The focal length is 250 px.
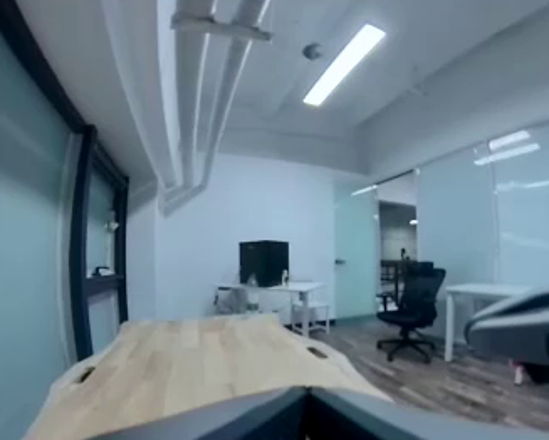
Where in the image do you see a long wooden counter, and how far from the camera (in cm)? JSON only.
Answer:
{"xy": [183, 350], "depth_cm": 76.7}

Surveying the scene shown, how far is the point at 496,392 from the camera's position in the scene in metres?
1.240

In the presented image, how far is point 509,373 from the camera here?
1441 mm

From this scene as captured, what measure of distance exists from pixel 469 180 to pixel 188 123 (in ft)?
10.213

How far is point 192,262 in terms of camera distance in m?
3.221

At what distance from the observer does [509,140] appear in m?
2.162

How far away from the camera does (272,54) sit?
112.08 inches

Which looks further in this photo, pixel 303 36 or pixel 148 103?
pixel 303 36

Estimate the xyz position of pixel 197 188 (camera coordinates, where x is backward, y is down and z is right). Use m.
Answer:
(-3.432, -0.432, -1.041)

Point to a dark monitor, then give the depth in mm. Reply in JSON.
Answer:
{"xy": [262, 262], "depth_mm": 2623}

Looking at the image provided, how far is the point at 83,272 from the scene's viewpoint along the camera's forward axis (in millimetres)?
1179

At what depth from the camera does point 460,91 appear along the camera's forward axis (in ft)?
9.005

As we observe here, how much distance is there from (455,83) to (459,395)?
3.715 metres

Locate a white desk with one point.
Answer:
(286, 296)

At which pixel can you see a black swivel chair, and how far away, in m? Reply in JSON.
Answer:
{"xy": [412, 309], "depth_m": 2.489}

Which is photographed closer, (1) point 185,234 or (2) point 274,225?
(1) point 185,234

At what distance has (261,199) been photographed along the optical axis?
12.136 ft

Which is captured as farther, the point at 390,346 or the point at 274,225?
the point at 274,225

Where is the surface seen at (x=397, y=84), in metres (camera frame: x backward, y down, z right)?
(-3.364, -2.061, 1.739)

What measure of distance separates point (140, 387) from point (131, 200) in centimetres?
202.0

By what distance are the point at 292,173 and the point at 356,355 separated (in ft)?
9.007
